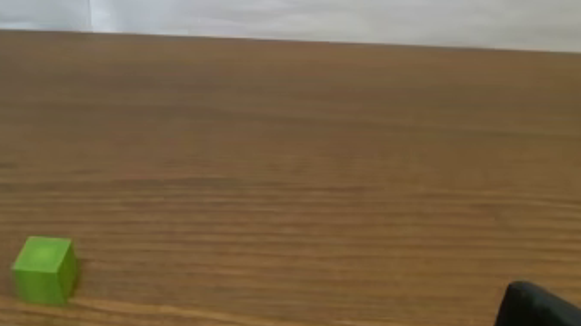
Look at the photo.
How far is it, along the gripper's heading, from the fingertips to the green cube at <45, 268>? -> around 15.9 centimetres
how much left or right till im lined up with the green cube at <45, 268> -> left: 9.5 centimetres
